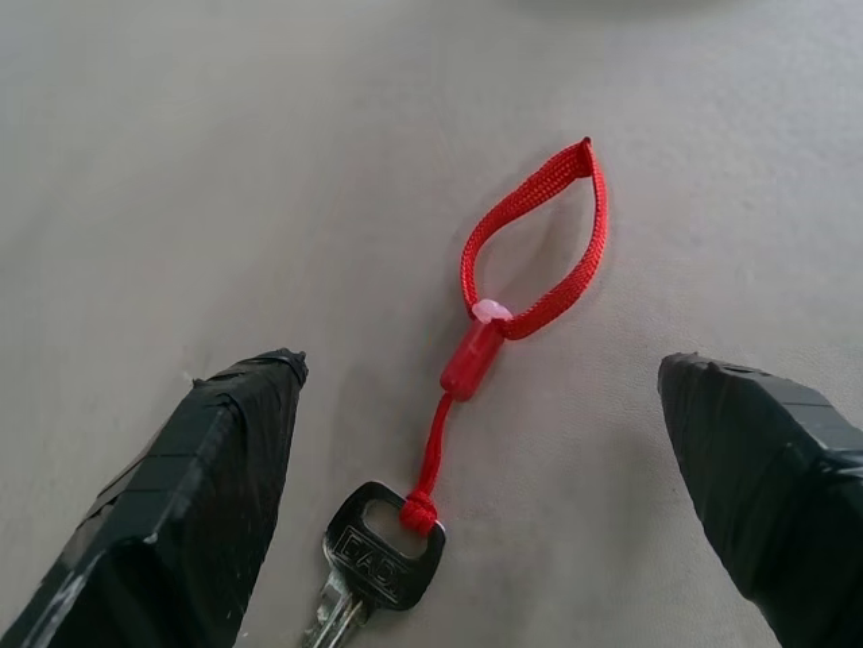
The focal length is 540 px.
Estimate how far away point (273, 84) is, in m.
0.163
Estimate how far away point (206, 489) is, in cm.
6.3
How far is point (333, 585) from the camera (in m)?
0.111
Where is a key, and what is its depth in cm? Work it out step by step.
Position in the image: (372, 577)
Opposite edges: (327, 558), (416, 602)
Apparent size = sqrt((416 - 327)**2 + (602 - 558)**2) = 99 px
Physical size ~ 2.0 cm
Distance = focal length * physical size / apparent size = 540 * 2.0 / 99 = 10.9 cm
